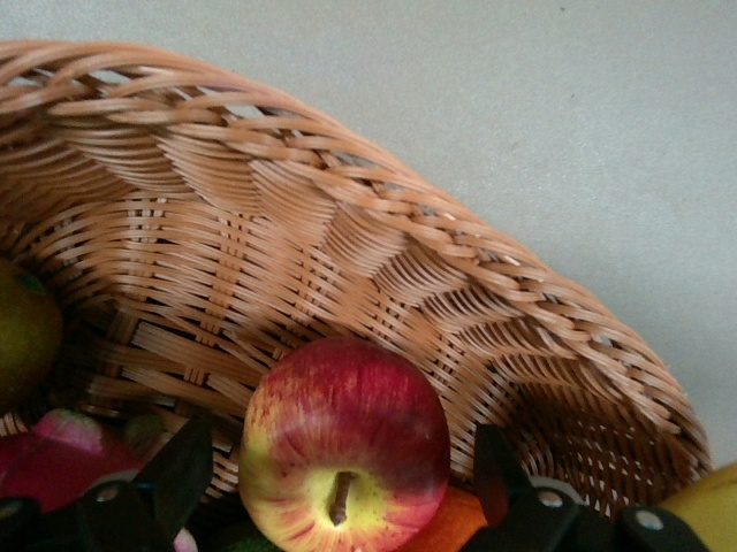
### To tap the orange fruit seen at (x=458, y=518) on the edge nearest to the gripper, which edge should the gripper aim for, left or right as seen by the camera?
left

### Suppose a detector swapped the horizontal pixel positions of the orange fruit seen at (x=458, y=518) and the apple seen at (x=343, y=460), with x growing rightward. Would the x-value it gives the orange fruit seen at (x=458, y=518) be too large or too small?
too small

